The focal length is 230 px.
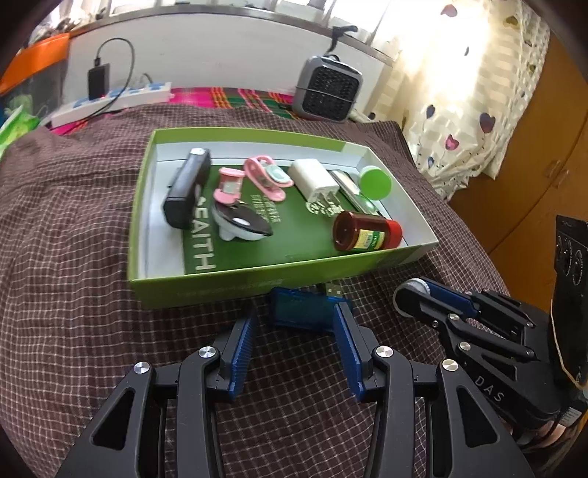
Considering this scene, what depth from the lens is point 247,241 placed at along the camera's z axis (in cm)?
15.4

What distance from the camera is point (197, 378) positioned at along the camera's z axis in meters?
0.062

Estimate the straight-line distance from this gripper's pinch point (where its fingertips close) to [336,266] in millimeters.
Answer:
36

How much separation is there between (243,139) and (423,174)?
0.513 meters

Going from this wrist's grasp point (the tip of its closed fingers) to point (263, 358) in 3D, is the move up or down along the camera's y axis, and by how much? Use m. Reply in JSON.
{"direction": "down", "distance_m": 0.025}

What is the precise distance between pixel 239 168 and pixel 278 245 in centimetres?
9.2

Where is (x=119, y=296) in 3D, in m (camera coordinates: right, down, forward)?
(-0.102, 0.027, 0.102)

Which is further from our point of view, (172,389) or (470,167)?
(470,167)

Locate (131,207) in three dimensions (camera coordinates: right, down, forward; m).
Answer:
(-0.125, -0.033, 0.141)

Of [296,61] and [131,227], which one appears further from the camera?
[296,61]

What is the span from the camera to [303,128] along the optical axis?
11.77 inches

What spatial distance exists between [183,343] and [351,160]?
0.849ft

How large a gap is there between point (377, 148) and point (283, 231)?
28.3 centimetres

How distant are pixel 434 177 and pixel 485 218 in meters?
0.441

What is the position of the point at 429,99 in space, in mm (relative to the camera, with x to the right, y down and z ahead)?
(359, -396, 417)

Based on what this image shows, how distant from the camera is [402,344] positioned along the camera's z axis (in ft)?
0.476

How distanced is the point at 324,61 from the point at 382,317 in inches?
15.73

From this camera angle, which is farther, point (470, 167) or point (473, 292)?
point (470, 167)

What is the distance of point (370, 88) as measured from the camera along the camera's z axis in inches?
20.00

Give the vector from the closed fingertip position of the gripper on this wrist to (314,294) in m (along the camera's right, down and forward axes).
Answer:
(0.013, -0.007, 0.007)

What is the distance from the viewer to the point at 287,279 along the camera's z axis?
0.126m

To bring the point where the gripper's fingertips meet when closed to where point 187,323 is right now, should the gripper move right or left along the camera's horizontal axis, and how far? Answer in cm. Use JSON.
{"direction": "left", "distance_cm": 5.8}

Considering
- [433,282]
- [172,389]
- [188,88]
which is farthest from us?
[188,88]

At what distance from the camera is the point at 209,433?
43 mm

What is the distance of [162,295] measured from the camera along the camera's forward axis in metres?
0.096

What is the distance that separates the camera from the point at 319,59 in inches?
11.37

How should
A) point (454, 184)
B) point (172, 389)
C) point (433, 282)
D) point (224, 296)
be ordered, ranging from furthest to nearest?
1. point (454, 184)
2. point (433, 282)
3. point (224, 296)
4. point (172, 389)
